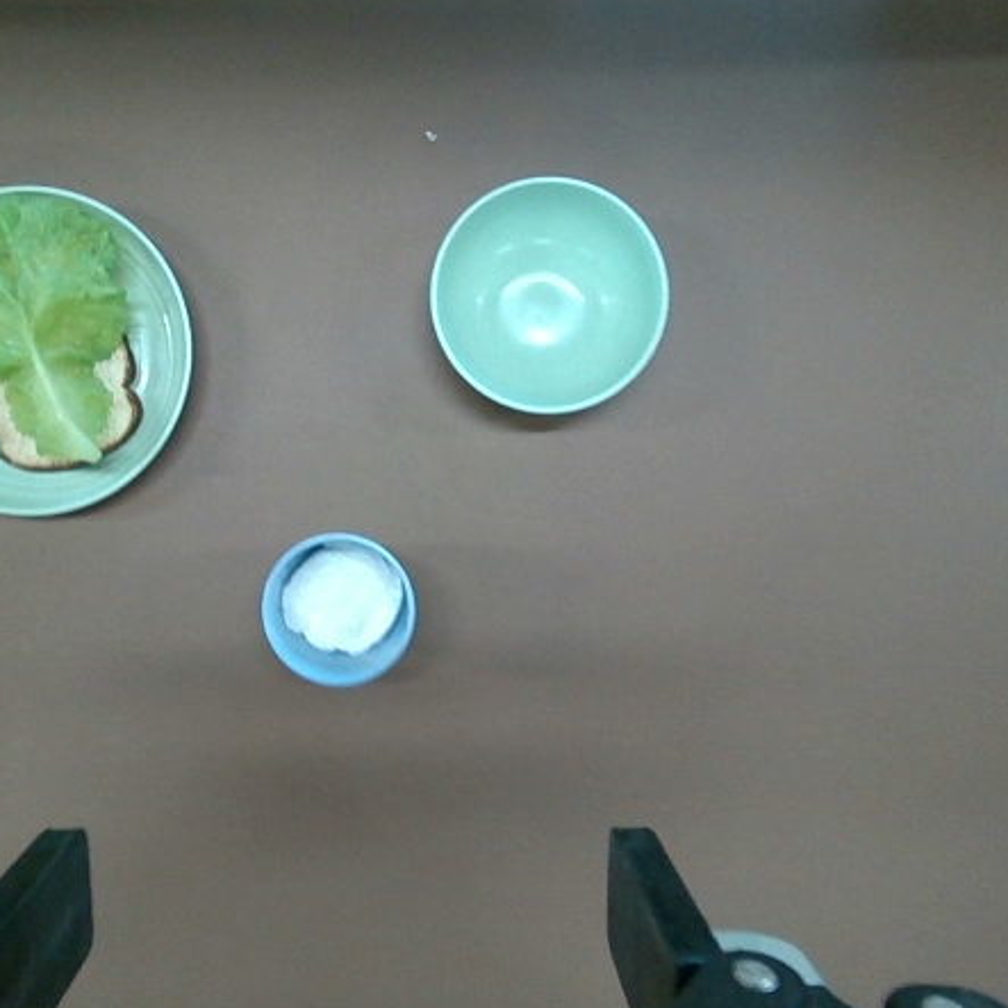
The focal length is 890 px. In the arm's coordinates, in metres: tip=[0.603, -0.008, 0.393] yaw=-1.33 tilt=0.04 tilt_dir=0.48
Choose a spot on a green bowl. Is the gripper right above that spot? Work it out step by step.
Green bowl: at (549, 278)
Going straight down, the gripper lands at: (397, 592)
Error right in the picture ≈ 0.096 m
Error up in the picture ≈ 0.187 m
Picture right, in the arm's axes = (cos(yaw), sin(yaw)) = (cos(-1.33), sin(-1.33)) = (0.238, -0.971)
Picture up, in the arm's axes = (-sin(yaw), cos(yaw)) = (0.971, 0.238)
Move = error right · picture right + error up · picture up = 0.096 · (0.238, -0.971) + 0.187 · (0.971, 0.238) = (0.204, -0.049) m
New position = tip + move = (0.603, -0.008) + (0.204, -0.049) = (0.807, -0.057) m
Distance to move = √(0.204² + (-0.049)²) = 0.210 m
Lined up (within 0.02 m)? 0.210 ≥ 0.02, so no
